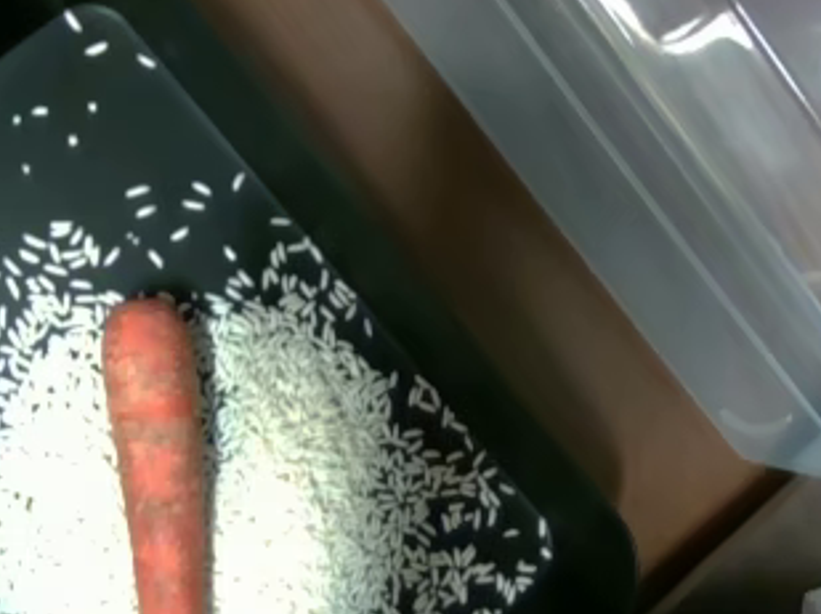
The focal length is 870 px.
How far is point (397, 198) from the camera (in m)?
0.299
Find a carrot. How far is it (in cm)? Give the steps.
Pixel: (147, 346)
Endpoints: (126, 514), (205, 507)
Span in pixels = sqrt((205 - 126)^2 + (514 - 507)^2) = 79 px
Physical span: about 2.4 cm
Depth = focal length * physical span / span in pixels = 870 * 2.4 / 79 = 26.4 cm
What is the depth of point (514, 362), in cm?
30.9
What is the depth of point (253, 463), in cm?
28.4
